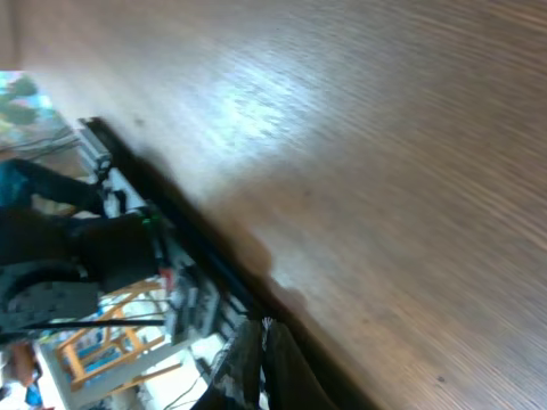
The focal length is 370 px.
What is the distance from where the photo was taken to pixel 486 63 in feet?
0.48

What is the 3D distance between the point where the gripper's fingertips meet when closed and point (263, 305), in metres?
0.20

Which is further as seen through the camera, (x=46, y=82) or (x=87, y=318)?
(x=46, y=82)

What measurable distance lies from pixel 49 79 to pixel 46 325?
1.470 feet

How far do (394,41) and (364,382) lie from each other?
0.653 feet

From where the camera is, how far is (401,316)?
20.3 cm

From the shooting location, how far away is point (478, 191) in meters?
0.16

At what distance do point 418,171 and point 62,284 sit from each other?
0.767 ft

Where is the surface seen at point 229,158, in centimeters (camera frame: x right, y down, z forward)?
(-3.3, -3.5, 27.9)

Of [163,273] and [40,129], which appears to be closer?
[163,273]

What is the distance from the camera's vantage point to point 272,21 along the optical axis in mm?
218

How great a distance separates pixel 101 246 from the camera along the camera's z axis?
0.29 m

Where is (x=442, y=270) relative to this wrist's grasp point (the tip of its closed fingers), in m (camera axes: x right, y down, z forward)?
(0.083, -0.003, 0.085)

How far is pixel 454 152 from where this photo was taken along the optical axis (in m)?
0.16

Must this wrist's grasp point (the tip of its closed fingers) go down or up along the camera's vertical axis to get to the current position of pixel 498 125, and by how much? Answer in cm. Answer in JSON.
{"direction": "up", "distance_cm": 6.6}

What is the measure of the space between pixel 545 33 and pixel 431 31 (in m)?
0.04

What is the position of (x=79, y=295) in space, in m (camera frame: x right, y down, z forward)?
(-0.136, 0.063, 0.256)

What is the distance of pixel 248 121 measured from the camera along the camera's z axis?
0.25 metres

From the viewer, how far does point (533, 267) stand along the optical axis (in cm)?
15.1

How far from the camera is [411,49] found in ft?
0.54

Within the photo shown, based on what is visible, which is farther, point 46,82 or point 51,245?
point 46,82

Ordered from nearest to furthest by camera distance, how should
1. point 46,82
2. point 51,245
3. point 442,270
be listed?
point 442,270 → point 51,245 → point 46,82

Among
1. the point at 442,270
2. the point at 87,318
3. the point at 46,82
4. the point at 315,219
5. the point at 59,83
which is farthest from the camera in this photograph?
the point at 46,82

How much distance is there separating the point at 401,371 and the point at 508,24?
180 millimetres

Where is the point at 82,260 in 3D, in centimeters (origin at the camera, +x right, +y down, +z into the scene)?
(-14.6, 4.2, 27.9)

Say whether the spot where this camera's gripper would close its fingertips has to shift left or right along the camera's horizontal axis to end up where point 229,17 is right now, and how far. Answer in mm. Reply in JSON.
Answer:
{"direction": "left", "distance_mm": 28}

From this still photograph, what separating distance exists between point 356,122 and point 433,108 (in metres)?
0.04
